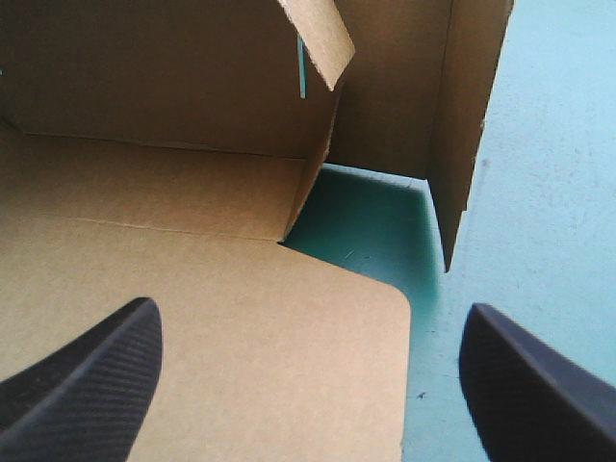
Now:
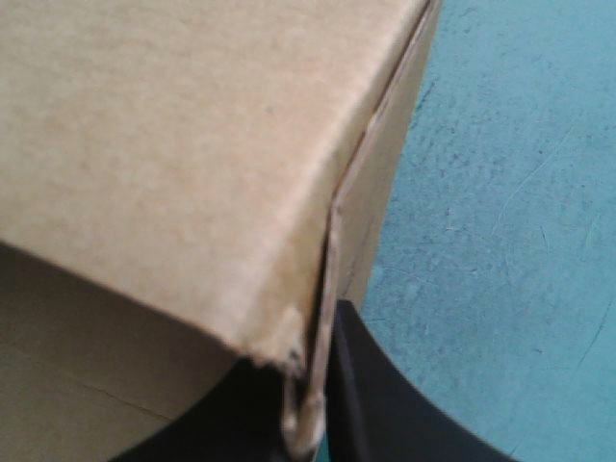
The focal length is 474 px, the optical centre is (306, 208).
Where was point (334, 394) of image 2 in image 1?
on the gripper
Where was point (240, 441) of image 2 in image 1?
on the gripper
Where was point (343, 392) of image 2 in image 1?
on the gripper
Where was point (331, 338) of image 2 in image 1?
on the gripper
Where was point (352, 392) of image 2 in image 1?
on the gripper
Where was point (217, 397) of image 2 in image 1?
on the gripper
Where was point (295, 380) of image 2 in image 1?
on the gripper
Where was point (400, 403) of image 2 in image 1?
on the gripper
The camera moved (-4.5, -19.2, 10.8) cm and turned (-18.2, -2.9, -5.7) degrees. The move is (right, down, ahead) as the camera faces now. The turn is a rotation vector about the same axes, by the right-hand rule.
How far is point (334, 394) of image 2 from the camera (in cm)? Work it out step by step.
Same point in image 1: it moves with the camera, so can't triangulate
Estimated depth ≈ 8.7 cm
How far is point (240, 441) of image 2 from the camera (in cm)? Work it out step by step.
Same point in image 1: it moves with the camera, so can't triangulate
Estimated depth ≈ 6.3 cm
